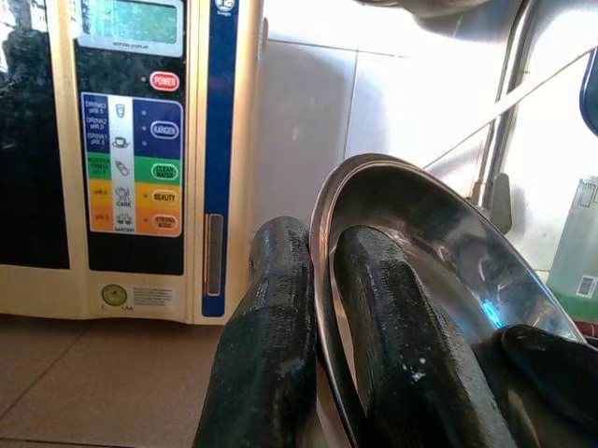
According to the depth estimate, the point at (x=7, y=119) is 0.255 meters from the camera.
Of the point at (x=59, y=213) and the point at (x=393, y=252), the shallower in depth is the point at (x=393, y=252).
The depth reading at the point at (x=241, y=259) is 0.302 meters.
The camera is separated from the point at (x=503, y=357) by 0.174 meters.
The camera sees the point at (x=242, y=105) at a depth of 0.267 meters.
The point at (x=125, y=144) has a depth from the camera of 0.264 meters.
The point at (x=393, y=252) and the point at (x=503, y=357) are 0.132 meters apart.
